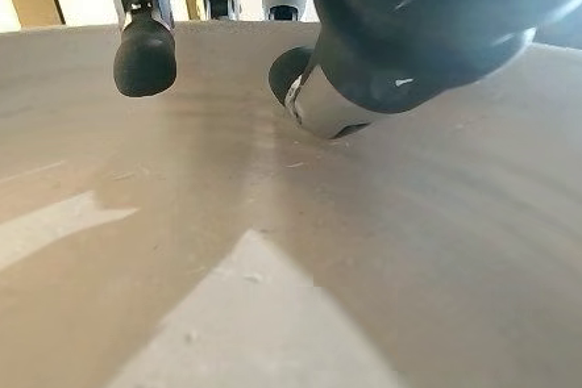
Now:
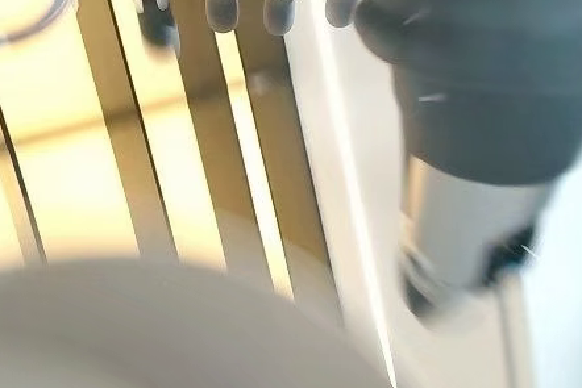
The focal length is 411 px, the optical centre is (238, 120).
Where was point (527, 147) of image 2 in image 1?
on the gripper
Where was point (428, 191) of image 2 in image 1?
on the gripper
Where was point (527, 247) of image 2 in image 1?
on the gripper
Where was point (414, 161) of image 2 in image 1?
on the gripper
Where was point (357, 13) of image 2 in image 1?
on the gripper
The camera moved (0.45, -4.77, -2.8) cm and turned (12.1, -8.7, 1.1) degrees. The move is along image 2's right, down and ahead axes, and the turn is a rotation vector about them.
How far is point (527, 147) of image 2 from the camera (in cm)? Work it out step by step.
Same point in image 1: it moves with the camera, so can't triangulate
Depth by eye ~ 5.5 cm
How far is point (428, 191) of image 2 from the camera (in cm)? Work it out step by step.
Same point in image 1: it moves with the camera, so can't triangulate
Depth by eye ~ 6.7 cm
